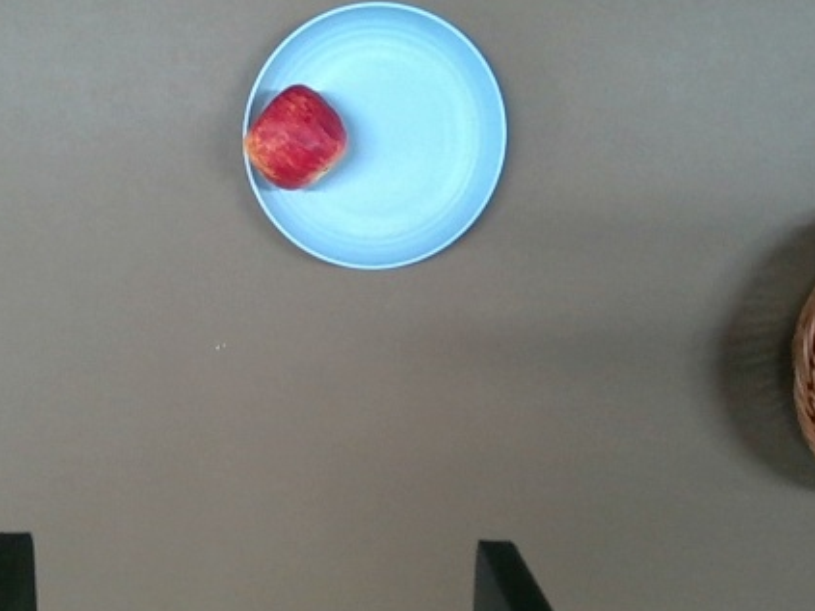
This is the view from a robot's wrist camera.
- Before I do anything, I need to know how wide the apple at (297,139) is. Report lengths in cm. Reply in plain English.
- Looks like 6.7cm.
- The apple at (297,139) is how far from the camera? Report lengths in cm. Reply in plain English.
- Its depth is about 52.7cm.
